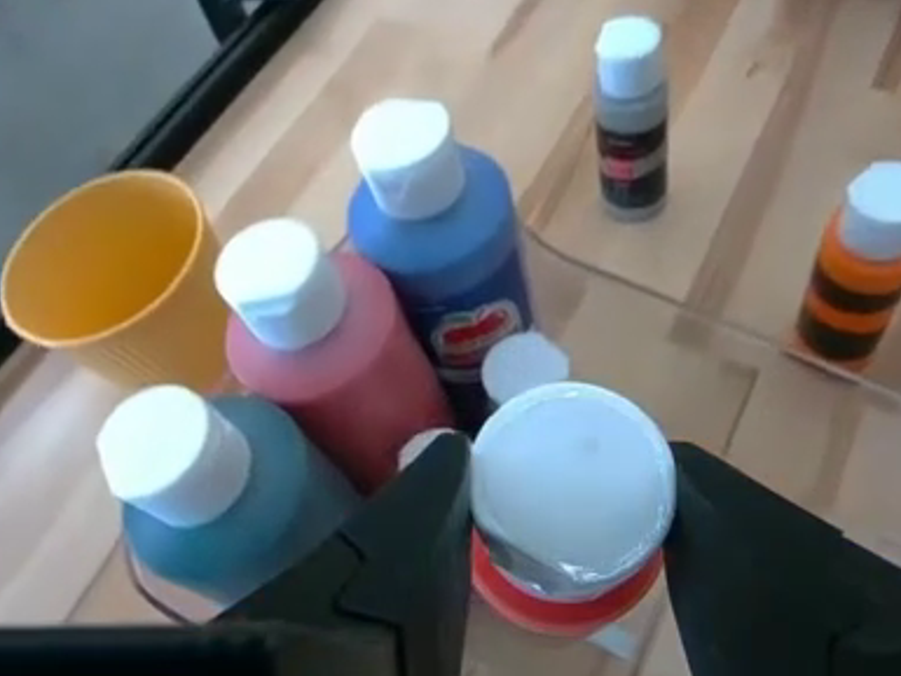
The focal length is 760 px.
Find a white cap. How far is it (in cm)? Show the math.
Location: (174, 450)
Endpoints: (105, 419), (240, 490)
Apparent size = sqrt((240 - 105)^2 + (490 - 419)^2) = 153 px
Real size: about 3.4 cm
Distance from the camera = focal length * real size / apparent size = 760 * 3.4 / 153 = 16.9 cm
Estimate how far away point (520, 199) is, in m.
0.403
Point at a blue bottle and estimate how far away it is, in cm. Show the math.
Location: (434, 228)
Endpoints: (394, 285), (513, 215)
Apparent size = sqrt((513 - 394)^2 + (285 - 215)^2) = 138 px
Real size: about 4.0 cm
Distance from the camera = focal length * real size / apparent size = 760 * 4.0 / 138 = 22.0 cm
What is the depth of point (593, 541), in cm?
9.2
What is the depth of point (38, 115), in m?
1.968
